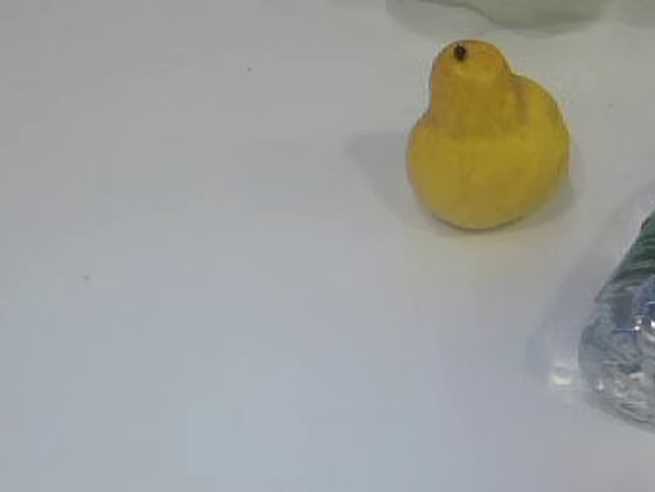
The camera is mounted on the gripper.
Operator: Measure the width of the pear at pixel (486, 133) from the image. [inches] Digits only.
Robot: 2.8
